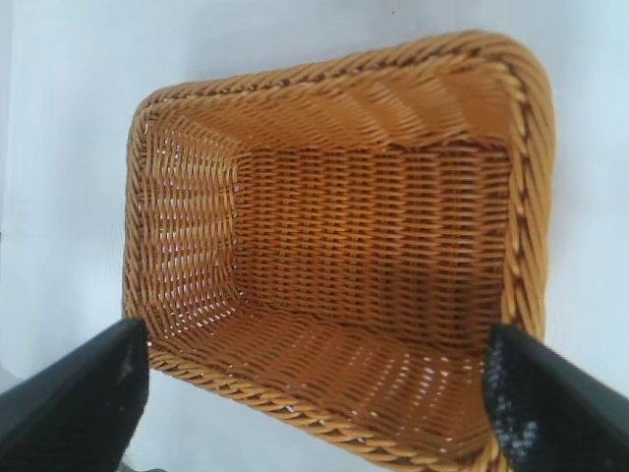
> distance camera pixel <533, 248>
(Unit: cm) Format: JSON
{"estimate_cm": 18.7}
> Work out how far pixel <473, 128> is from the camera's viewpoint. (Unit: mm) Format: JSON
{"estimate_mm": 282}
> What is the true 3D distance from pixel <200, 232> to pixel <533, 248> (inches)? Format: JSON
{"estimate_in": 10.2}
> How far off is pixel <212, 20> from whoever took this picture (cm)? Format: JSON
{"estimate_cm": 42.5}
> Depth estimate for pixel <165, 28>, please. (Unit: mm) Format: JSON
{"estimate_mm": 461}
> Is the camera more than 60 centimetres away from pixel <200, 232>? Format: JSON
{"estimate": false}
